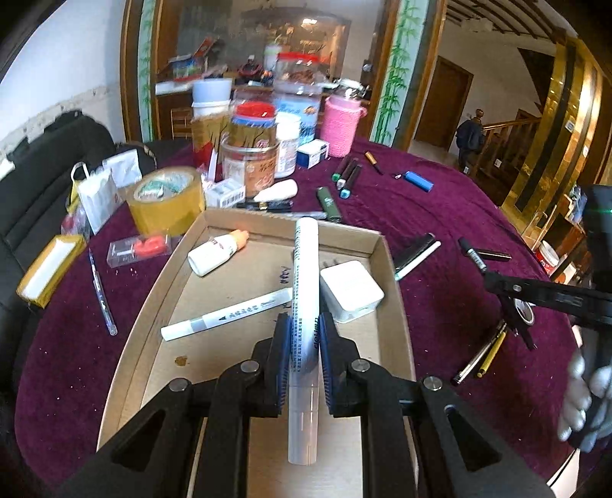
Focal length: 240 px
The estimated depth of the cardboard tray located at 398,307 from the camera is 190 mm.
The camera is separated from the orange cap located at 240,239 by 250 mm.
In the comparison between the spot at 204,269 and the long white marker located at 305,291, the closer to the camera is the long white marker located at 305,291.
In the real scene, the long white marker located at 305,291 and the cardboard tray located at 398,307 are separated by 104 mm, point to point.
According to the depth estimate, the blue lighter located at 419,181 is 481 mm from the camera.
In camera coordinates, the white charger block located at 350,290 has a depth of 211 mm.
